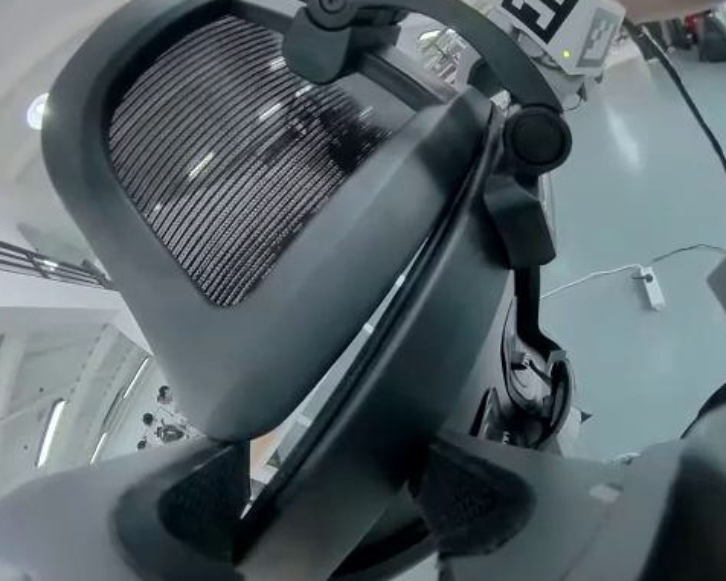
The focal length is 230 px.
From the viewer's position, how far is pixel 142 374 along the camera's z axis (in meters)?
3.35

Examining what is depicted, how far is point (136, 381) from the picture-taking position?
3218 mm

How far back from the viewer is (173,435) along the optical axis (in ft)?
6.96

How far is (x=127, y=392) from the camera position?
2.99 metres
